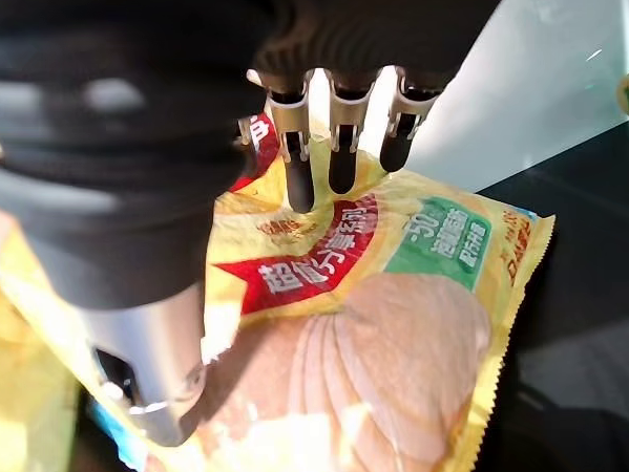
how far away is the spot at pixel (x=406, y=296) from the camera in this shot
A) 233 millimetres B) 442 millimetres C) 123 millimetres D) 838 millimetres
C) 123 millimetres
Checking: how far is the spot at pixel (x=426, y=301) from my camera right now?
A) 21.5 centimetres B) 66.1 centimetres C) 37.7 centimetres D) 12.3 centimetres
D) 12.3 centimetres
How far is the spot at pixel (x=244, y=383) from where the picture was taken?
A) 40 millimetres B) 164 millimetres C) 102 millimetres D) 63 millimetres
C) 102 millimetres
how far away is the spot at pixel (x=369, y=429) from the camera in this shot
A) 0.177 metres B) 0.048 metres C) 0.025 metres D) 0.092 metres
D) 0.092 metres
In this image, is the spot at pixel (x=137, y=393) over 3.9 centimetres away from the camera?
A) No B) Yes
B) Yes
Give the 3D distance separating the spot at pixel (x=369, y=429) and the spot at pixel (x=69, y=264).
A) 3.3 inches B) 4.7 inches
A) 3.3 inches
